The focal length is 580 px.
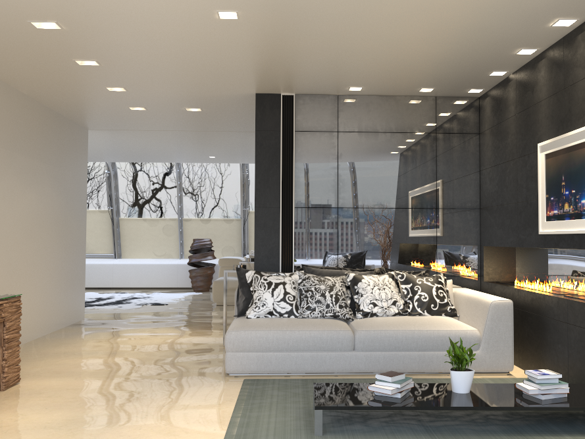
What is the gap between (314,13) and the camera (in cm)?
430

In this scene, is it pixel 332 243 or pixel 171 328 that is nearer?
pixel 332 243

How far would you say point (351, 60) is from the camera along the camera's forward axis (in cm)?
542

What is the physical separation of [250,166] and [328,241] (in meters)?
7.73

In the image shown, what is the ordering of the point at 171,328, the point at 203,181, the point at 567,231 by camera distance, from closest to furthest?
1. the point at 567,231
2. the point at 171,328
3. the point at 203,181

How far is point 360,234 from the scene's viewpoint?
666 centimetres

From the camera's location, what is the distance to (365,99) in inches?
265

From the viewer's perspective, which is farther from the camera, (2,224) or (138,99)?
(138,99)

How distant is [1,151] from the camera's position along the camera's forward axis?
630 cm

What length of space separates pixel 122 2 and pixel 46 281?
14.8 feet

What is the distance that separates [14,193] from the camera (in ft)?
21.7

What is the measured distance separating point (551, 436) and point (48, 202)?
6377 millimetres

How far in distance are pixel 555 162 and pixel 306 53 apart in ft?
7.72

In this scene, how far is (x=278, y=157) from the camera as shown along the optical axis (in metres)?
6.68

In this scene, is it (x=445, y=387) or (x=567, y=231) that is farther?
(x=567, y=231)

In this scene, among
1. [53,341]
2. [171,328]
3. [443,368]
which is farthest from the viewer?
[171,328]

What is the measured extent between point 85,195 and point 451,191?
5487 mm

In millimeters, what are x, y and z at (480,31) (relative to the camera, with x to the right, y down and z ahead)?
(1502, -1507, 4619)

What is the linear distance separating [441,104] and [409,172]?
883mm

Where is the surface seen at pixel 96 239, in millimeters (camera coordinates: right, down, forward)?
(-4823, 485, 14517)

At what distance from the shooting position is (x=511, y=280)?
6.58 metres

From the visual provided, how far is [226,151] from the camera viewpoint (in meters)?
11.1

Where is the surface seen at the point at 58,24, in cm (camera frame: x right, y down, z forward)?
(-183, -152, 460)
